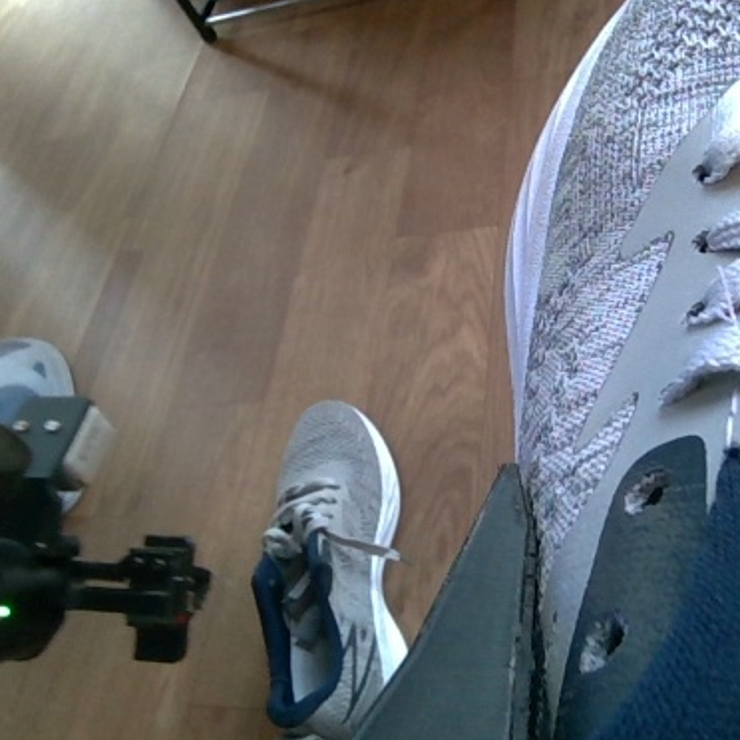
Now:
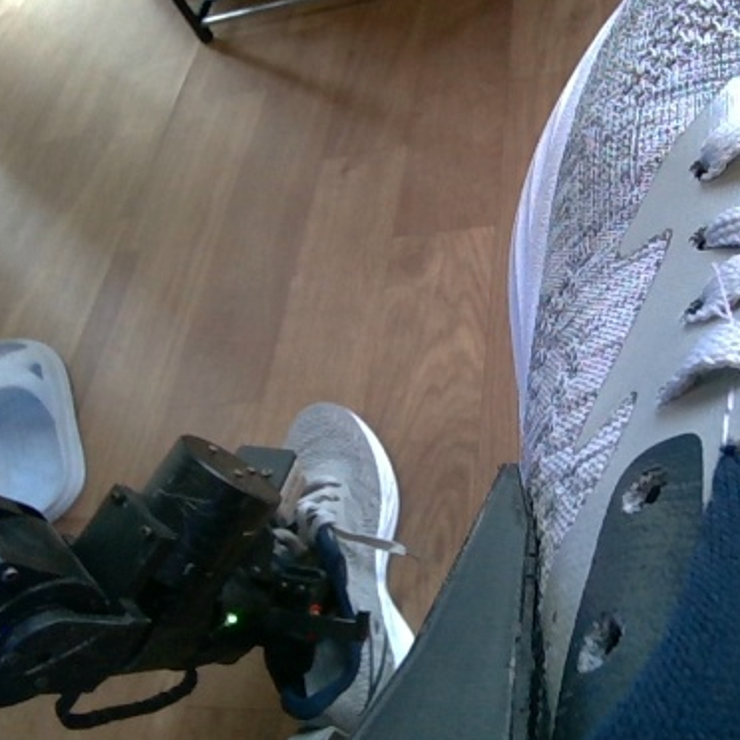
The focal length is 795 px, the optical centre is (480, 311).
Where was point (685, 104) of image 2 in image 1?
[688, 107]
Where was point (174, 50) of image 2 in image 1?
[177, 50]
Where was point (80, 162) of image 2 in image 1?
[83, 161]
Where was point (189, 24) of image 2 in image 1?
[193, 24]
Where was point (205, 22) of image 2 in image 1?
[209, 22]
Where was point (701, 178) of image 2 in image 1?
[704, 181]
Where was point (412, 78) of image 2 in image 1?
[415, 78]
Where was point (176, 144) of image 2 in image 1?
[179, 143]
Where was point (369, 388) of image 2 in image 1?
[371, 388]
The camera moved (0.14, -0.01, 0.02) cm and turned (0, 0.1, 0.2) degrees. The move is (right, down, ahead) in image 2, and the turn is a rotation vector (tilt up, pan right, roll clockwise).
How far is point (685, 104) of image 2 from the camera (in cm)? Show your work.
Match in image 1: (688, 107)
Lens distortion: small
Without the rotation = (688, 107) rotated by (0, -0.1, -0.2) degrees = (686, 106)
Shift in y = 106 - 104 = 2 px, too small to triangulate
Estimated depth ≈ 12.9 cm
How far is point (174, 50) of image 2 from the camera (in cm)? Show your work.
Match in image 1: (177, 50)
Lens distortion: small
Without the rotation = (177, 50) rotated by (0, -0.1, -0.2) degrees = (174, 51)
Shift in y = 51 - 50 = 1 px, too small to triangulate
Estimated depth ≈ 114.2 cm
